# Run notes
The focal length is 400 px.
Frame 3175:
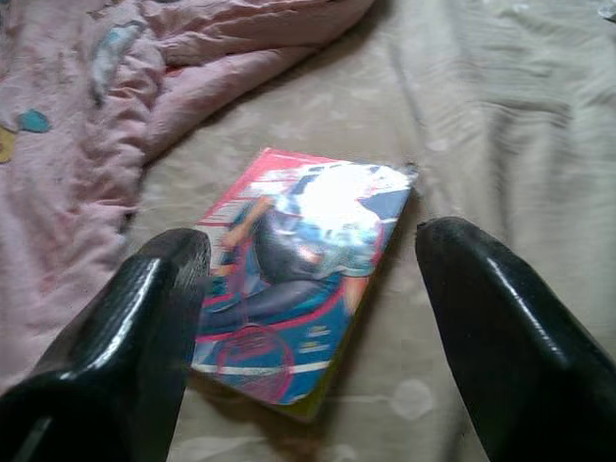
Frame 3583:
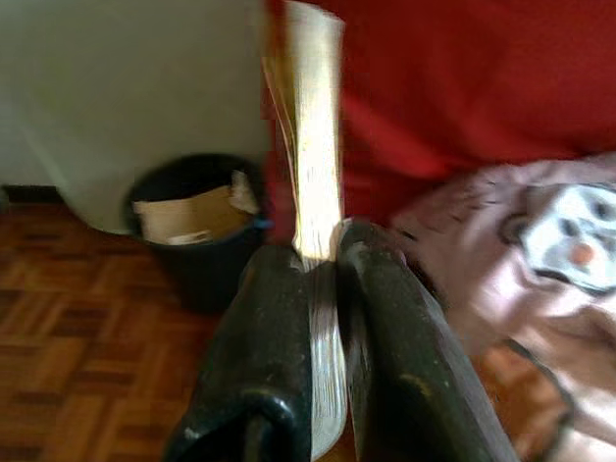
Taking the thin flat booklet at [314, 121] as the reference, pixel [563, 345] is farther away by 8.6 inches.
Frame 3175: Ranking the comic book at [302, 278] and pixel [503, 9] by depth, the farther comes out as pixel [503, 9].
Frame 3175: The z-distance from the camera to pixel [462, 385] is 3.2 inches.
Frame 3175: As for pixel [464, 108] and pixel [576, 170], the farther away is pixel [464, 108].
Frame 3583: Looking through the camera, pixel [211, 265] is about 32.2 inches away.
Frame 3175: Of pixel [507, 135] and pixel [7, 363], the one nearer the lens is pixel [7, 363].
